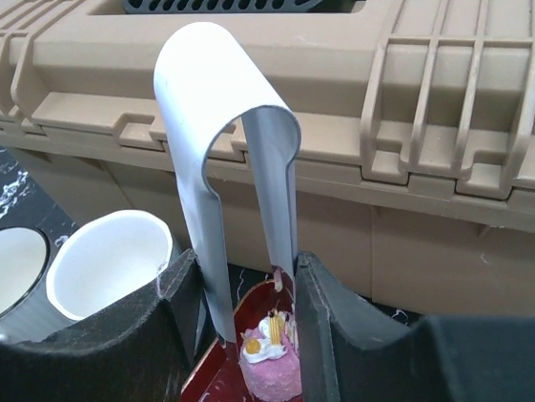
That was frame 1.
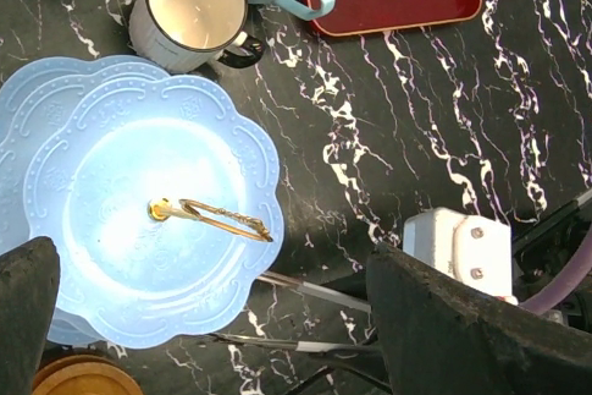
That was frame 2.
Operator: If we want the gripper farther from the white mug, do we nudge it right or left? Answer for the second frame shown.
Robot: right
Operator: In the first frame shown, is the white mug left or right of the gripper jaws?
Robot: left
